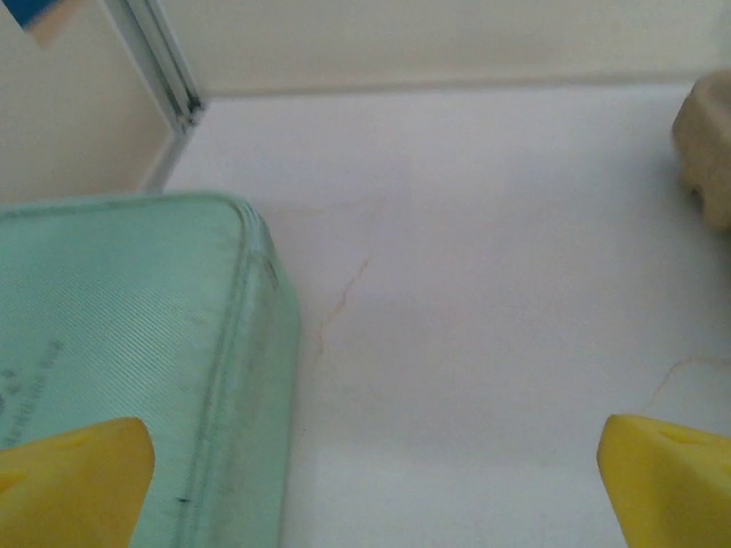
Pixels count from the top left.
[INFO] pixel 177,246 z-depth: 24.7 cm
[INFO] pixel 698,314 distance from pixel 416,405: 19.1 cm
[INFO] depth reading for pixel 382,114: 45.1 cm
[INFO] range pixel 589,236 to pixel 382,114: 23.3 cm
